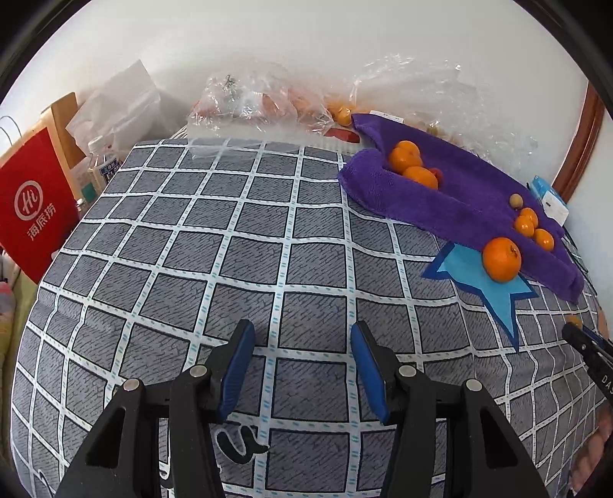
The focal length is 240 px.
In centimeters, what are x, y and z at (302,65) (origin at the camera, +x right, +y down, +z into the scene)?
(0.0, -37.9, 32.7)

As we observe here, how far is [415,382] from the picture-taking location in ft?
0.22

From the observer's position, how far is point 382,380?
0.233 ft

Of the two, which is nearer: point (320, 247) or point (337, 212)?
point (320, 247)

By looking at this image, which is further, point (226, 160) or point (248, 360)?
point (226, 160)

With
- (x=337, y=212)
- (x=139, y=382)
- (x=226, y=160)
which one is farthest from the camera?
(x=226, y=160)

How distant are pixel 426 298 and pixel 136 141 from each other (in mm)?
497

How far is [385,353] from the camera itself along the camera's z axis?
8.6 cm

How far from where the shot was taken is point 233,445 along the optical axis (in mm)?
79

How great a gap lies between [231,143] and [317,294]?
196 mm

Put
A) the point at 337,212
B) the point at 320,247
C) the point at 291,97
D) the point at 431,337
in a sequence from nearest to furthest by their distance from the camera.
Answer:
the point at 431,337 < the point at 320,247 < the point at 337,212 < the point at 291,97

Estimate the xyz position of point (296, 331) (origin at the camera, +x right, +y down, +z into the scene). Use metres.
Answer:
(-0.003, 0.035, 0.122)

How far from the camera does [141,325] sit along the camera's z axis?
10.6 cm

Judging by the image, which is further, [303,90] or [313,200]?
[303,90]

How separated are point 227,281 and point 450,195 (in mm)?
253

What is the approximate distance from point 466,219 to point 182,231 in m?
0.23

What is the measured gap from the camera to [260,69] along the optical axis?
26.3 centimetres

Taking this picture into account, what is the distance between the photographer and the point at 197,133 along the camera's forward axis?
0.22 m

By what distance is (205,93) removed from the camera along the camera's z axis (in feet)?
0.76

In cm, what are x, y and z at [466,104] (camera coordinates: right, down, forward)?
(32.1, -31.7, 29.3)

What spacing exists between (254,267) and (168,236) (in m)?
0.07

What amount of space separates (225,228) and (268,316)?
75mm

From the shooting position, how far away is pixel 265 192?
7.57 inches
